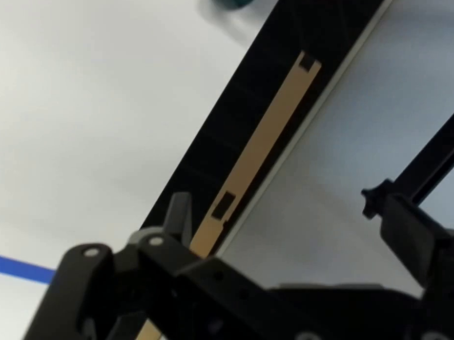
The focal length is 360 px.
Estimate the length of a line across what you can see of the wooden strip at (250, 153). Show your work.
Actual span ~ 9.7 cm
Edge pixels: (243, 149), (264, 161)
Span in pixels = sqrt((264 - 243)**2 + (161 - 149)**2) = 24 px
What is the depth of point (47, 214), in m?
0.416
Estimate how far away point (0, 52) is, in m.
0.333
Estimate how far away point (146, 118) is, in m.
0.401
